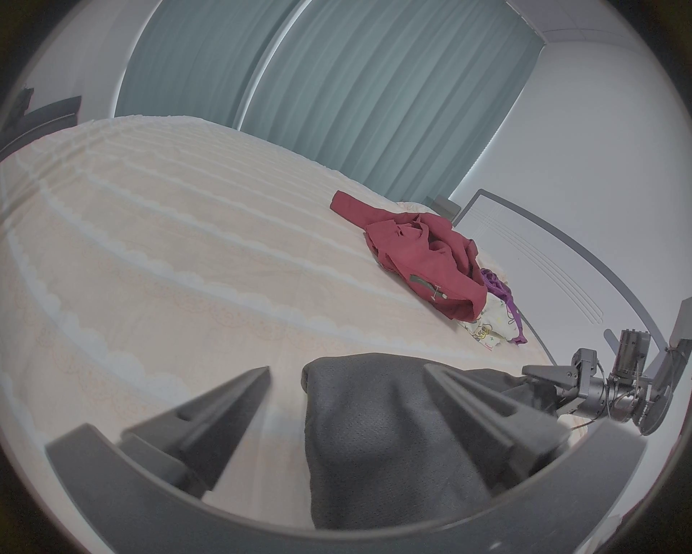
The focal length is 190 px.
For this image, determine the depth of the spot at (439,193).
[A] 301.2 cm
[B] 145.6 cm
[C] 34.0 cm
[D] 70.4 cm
B
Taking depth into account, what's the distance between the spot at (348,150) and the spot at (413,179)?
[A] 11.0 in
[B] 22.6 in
B
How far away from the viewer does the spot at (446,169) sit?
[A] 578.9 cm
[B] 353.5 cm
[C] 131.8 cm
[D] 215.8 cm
C
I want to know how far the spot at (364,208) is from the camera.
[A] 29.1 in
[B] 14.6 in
B
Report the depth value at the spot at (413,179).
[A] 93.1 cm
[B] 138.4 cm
B
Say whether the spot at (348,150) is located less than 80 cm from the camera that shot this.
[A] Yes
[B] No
B
